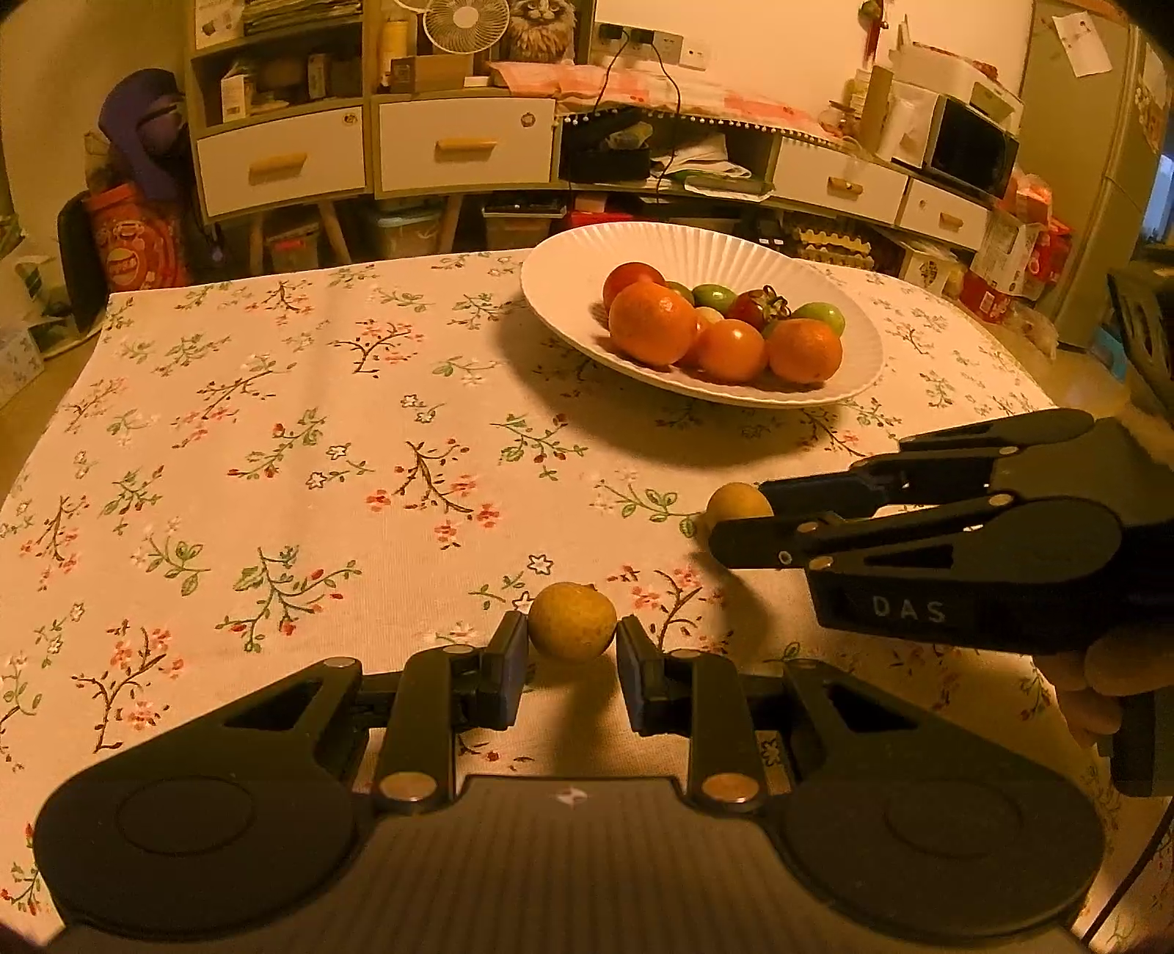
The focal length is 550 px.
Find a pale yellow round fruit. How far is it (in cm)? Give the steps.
Location: (572, 617)
Edges: (561, 661), (581, 584)
Size in pixels = sqrt((581 - 561)^2 + (661 - 584)^2) = 80 px
Real size: about 2.0 cm
Distance from the camera = focal length * real size / size in pixels = 550 * 2.0 / 80 = 13.8 cm
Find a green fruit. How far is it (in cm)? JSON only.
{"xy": [706, 296], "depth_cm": 26.2}
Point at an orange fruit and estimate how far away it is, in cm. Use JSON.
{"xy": [805, 352], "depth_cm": 19.7}
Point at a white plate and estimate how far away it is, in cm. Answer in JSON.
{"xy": [564, 273], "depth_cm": 25.9}
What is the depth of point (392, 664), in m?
0.142
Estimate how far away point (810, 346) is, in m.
0.195
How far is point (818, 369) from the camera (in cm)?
19.8
